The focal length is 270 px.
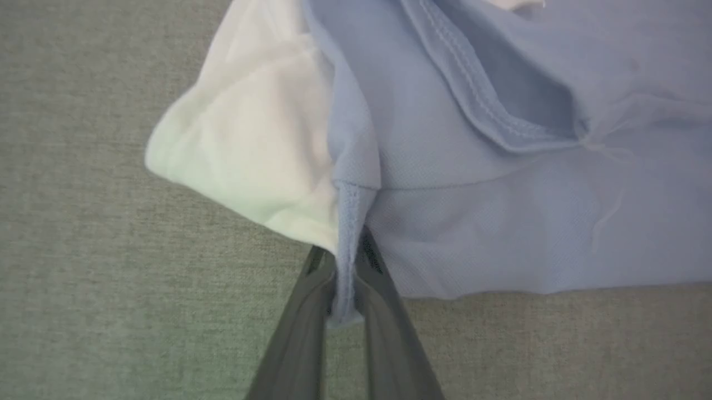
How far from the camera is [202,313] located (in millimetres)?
97

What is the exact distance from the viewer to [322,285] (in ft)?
0.237

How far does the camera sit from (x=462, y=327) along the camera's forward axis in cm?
11.0

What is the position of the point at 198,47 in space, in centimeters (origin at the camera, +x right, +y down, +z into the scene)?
(-6.9, -6.5, 12.0)

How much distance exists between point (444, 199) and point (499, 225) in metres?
0.026

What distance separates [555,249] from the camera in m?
0.116

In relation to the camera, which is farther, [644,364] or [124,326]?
[644,364]

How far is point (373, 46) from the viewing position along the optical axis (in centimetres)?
11.3

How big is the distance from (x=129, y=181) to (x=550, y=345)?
0.601 ft

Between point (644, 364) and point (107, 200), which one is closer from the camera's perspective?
point (107, 200)

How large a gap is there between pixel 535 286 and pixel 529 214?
0.031 m

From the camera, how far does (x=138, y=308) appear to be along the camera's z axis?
0.094 metres

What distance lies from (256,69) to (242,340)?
99 millimetres

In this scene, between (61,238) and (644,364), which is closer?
(61,238)

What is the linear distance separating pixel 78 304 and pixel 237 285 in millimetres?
55

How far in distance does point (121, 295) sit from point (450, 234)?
0.123 m

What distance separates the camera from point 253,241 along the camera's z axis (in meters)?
0.103

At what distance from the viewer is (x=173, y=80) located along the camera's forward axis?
0.375 ft

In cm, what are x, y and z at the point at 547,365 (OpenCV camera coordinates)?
(8.2, 7.4, 11.2)

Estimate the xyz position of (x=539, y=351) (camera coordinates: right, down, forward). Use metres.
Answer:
(0.079, 0.068, 0.113)

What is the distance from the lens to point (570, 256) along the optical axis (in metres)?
0.117
